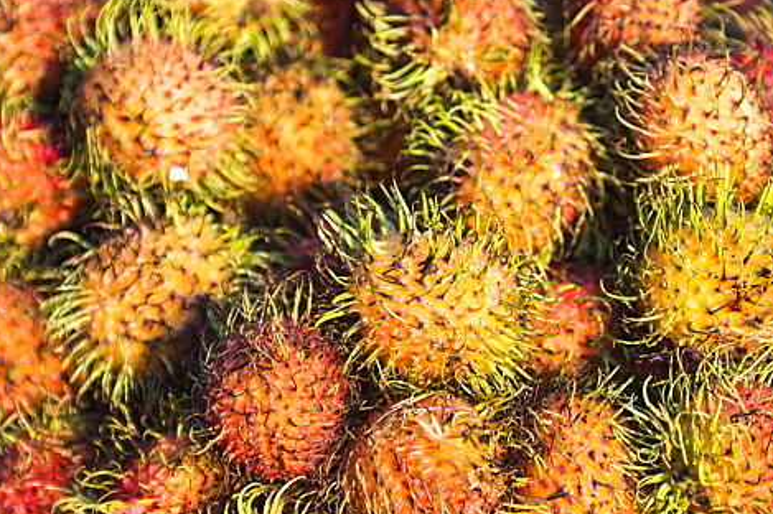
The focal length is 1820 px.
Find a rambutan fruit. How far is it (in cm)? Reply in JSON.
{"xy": [431, 297], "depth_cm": 42.8}
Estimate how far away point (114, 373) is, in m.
0.460
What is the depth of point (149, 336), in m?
0.453
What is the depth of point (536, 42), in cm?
47.6
